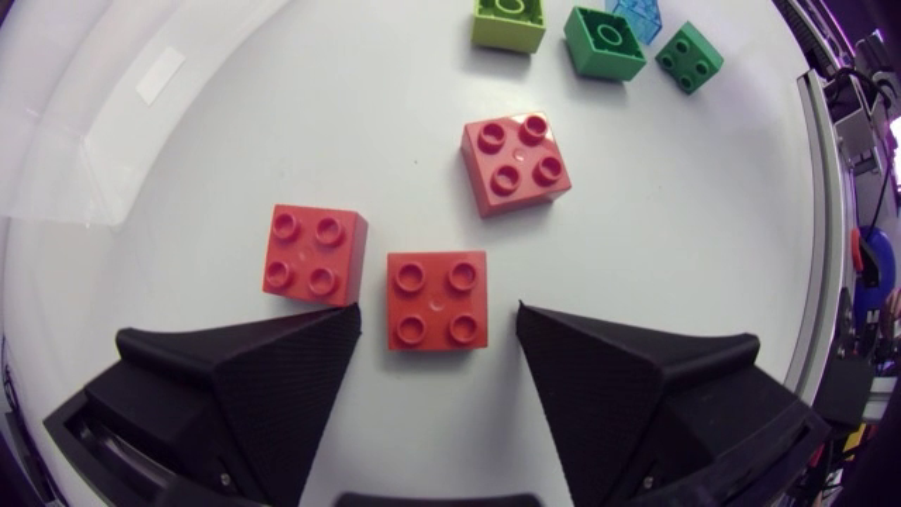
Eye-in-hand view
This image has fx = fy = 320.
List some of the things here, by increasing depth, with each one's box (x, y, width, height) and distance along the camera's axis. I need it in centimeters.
- red toy brick: [387, 251, 100, 100]; 9.9 cm
- red toy brick: [263, 204, 104, 102]; 10.1 cm
- red toy brick: [460, 113, 112, 105]; 10.6 cm
- green toy brick: [472, 0, 73, 54]; 11.3 cm
- green toy brick: [565, 7, 81, 73]; 11.8 cm

